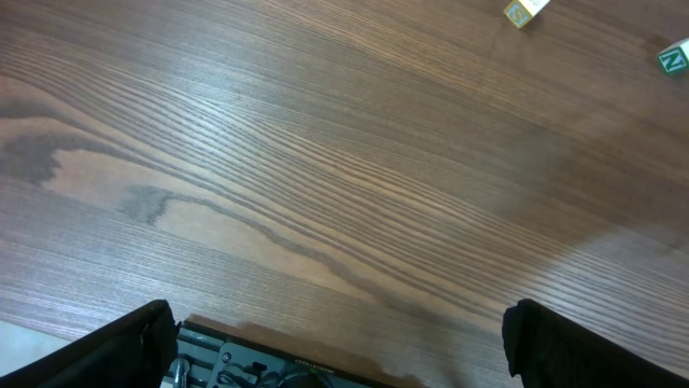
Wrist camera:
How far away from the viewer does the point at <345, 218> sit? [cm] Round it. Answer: 40 cm
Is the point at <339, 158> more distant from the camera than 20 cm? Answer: yes
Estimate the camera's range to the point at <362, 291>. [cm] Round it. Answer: 40 cm
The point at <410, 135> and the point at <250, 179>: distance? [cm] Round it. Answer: 19 cm
